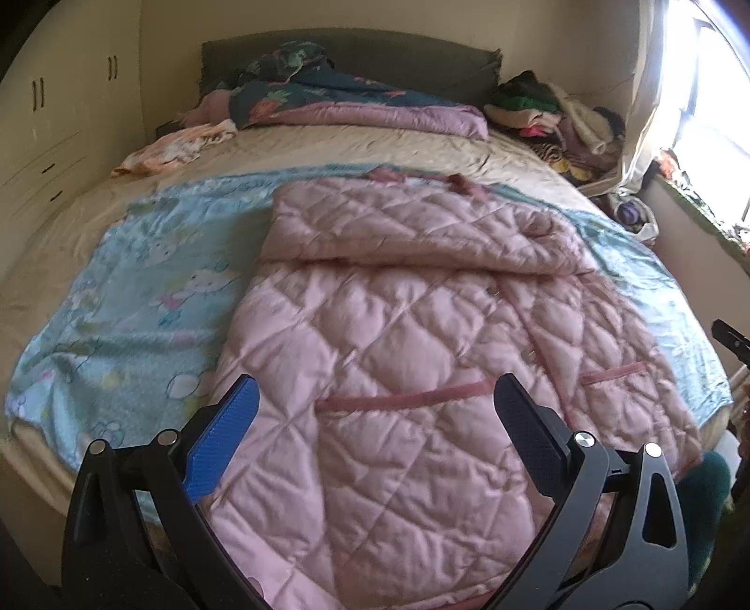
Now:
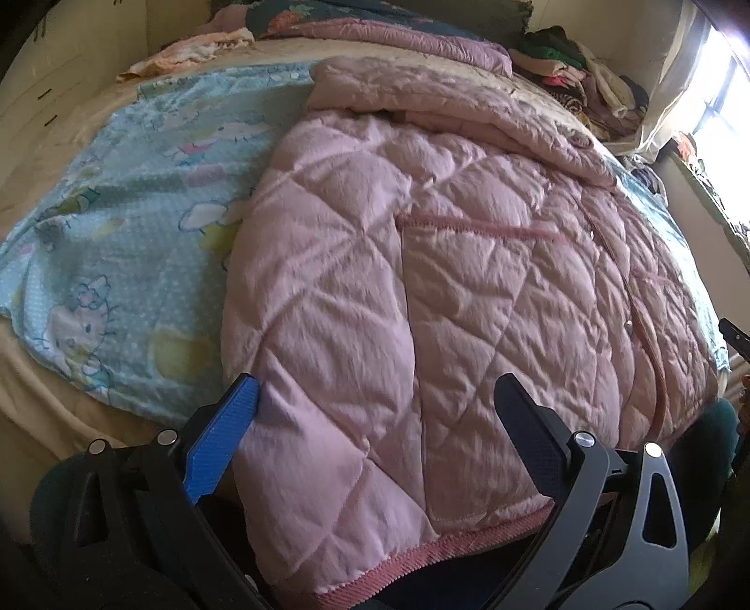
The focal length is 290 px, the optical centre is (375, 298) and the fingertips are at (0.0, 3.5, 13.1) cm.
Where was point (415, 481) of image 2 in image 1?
[328, 583]
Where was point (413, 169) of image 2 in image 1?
[339, 341]
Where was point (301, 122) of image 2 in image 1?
[255, 281]
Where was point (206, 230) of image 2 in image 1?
[186, 400]
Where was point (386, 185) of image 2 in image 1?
[309, 370]
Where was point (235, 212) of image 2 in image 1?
[205, 385]
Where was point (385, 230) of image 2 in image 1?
[305, 416]
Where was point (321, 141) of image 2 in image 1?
[263, 318]
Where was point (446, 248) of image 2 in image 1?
[349, 432]
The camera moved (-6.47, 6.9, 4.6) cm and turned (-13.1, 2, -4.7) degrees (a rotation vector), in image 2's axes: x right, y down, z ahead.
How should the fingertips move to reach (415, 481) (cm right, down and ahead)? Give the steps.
Match in image 1: (328, 583)
Lens distortion: too large to triangulate
Depth ≈ 10.0 cm
Right of the camera ≈ 1.6 cm
Down from the camera ≈ 7.4 cm
From the fingertips = (right, down, depth) − fingertips = (1.6, 7.4, 10.0) − (0.0, 3.5, 13.1) = (1.6, 3.9, -3.1) cm
Between the fingers? no
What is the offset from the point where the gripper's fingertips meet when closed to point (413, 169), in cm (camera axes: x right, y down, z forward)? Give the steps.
Match in image 1: (339, 341)
Lens distortion: too large to triangulate
Depth ≈ 18.6 cm
Right of the camera ≈ 2.7 cm
Down from the camera ≈ -9.0 cm
From the fingertips = (right, down, depth) − fingertips = (2.7, -9.0, 18.6) − (0.0, 3.5, 13.1) = (2.7, -12.5, 5.5) cm
Between the fingers? no
